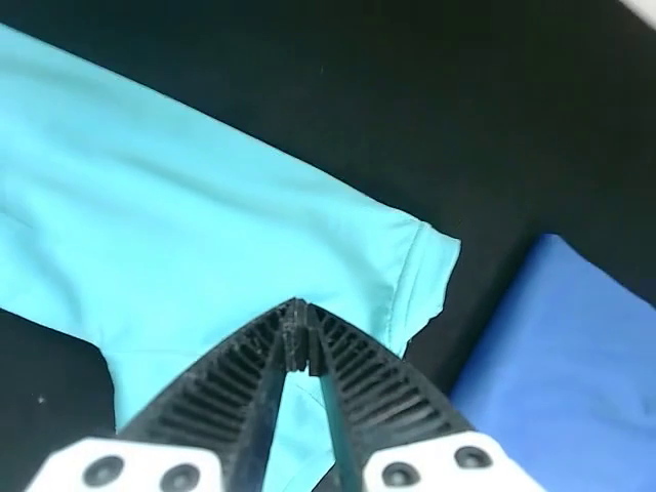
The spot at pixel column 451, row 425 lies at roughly 8.6 cm from the camera.
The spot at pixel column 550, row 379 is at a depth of 27.6 cm.
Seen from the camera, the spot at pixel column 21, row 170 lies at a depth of 25.3 cm.
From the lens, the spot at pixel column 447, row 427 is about 8.6 cm away.
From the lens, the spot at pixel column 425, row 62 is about 29.1 cm away.
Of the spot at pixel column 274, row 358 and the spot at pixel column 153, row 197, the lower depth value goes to the spot at pixel column 274, row 358.
